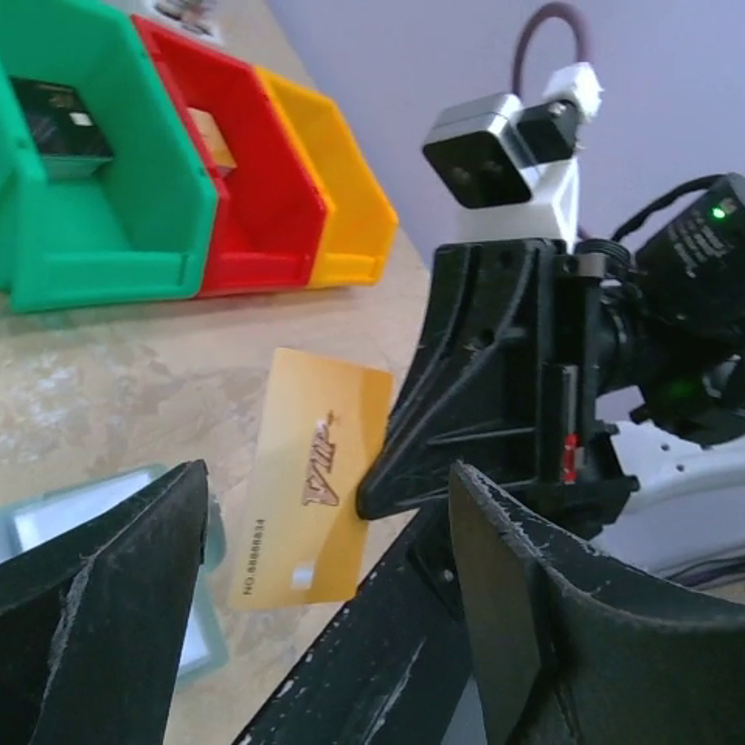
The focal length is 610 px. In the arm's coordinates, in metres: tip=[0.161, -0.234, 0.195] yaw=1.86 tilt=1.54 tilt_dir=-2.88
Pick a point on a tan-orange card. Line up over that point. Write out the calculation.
Tan-orange card: pixel (298, 551)
Spot straight below the gripper: (13, 638)
Gap right in the picture: about 0.039 m
Gap up in the picture: about 0.009 m
Picture right, in the arm's axes = (cos(yaw), sin(yaw)) = (cos(1.86), sin(1.86)) = (-0.285, 0.958)
Picture up, in the arm's axes = (-sin(yaw), cos(yaw)) = (-0.958, -0.285)
Move = gap right * picture right + gap up * picture up = 0.039 * (-0.285, 0.958) + 0.009 * (-0.958, -0.285) = (-0.020, 0.035) m
New position = tip + move = (0.161, -0.234) + (-0.020, 0.035) = (0.141, -0.199) m
Length of the move = sqrt((-0.020)^2 + 0.035^2) = 0.040 m
Lined up before moving (within 0.02 m)? 0.040 >= 0.02, so no
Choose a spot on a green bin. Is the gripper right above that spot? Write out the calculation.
Green bin: pixel (123, 233)
Spot straight below the gripper: (13, 638)
Gap right in the picture: about -0.017 m (measured in the arm's xy plane; from this camera angle, the point appears right of the landing spot)
Gap up in the picture: about 0.252 m
Picture right, in the arm's axes = (cos(yaw), sin(yaw)) = (cos(1.86), sin(1.86)) = (-0.285, 0.958)
Picture up, in the arm's axes = (-sin(yaw), cos(yaw)) = (-0.958, -0.285)
Move = gap right * picture right + gap up * picture up = -0.017 * (-0.285, 0.958) + 0.252 * (-0.958, -0.285) = (-0.237, -0.088) m
New position = tip + move = (0.161, -0.234) + (-0.237, -0.088) = (-0.076, -0.322) m
Length of the move = sqrt((-0.237)^2 + (-0.088)^2) = 0.253 m
Lined up (within 0.02 m)? 0.253 >= 0.02, so no
